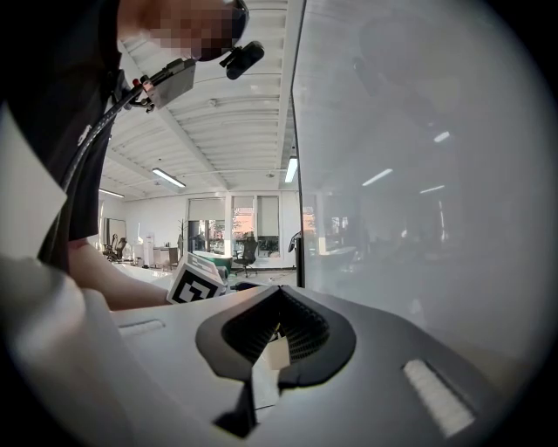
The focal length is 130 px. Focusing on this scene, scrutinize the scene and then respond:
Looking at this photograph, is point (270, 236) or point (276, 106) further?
point (270, 236)

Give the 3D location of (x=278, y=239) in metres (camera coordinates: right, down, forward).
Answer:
(-0.052, 0.526, 3.598)

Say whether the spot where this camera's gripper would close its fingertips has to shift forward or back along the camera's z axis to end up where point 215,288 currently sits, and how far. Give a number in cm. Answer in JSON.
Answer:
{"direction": "forward", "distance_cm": 4.7}

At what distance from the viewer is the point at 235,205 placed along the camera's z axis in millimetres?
3492

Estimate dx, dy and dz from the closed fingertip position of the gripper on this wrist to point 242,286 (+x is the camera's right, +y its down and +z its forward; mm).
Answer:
(-71, 84, 144)

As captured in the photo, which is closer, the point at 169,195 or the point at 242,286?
the point at 242,286

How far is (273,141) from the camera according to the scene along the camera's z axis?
2.171 metres

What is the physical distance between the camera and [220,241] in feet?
11.324

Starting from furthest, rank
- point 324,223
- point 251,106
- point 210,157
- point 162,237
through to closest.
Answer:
point 162,237
point 210,157
point 251,106
point 324,223

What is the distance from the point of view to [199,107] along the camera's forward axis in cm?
128.5

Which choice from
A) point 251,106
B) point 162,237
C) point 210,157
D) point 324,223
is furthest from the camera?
point 162,237

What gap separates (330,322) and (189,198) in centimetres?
433.7

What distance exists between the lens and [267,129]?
1.870 meters

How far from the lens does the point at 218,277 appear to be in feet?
0.564

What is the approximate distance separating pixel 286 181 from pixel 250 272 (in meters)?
2.626

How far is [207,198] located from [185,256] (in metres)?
3.865

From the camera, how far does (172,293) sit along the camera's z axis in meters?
0.135

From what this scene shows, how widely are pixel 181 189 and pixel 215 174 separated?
4.288 ft

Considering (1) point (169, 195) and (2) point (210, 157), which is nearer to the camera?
(2) point (210, 157)

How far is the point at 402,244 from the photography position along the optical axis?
83 millimetres

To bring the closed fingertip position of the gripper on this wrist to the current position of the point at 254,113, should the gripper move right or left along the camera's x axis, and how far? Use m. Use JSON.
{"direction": "left", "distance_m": 0.360}

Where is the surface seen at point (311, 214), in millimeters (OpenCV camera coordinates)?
(68, -13, 284)

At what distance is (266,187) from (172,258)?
3.614 meters

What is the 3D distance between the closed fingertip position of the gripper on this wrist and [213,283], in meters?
0.098

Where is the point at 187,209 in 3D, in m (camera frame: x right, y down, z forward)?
(-2.712, -0.306, 3.366)

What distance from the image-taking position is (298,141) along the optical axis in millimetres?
356

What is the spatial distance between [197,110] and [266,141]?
122.5 centimetres
